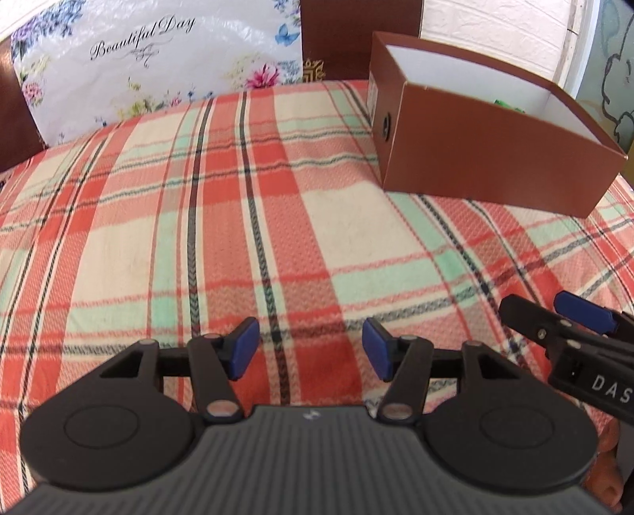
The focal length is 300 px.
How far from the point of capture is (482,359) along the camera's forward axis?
77mm

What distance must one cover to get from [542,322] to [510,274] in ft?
0.31

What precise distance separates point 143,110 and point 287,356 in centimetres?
43.6

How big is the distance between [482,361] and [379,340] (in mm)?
46

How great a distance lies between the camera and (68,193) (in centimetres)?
24.8

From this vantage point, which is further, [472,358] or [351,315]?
[351,315]

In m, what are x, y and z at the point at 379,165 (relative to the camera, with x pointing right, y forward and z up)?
(0.066, 0.262, 0.084)

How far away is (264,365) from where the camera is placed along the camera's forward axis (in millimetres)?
153

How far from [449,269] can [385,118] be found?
0.14m

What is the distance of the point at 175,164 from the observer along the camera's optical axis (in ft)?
0.88

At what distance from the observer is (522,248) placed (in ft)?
0.68

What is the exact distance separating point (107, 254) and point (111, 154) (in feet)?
0.56

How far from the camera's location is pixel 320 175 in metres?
0.26

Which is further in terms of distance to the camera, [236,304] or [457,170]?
[457,170]

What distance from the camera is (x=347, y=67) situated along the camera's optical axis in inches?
15.90

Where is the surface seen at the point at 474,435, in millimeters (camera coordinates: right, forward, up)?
(34, 45, -37)

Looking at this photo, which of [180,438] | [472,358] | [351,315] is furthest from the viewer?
[351,315]

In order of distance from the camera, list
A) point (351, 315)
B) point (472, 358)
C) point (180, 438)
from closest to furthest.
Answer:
1. point (180, 438)
2. point (472, 358)
3. point (351, 315)

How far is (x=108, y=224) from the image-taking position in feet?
0.72

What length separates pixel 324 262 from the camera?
0.20m

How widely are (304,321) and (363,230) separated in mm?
85

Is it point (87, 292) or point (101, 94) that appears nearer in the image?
point (87, 292)

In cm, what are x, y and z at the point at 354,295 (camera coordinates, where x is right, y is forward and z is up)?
(2.8, 18.2, -2.5)
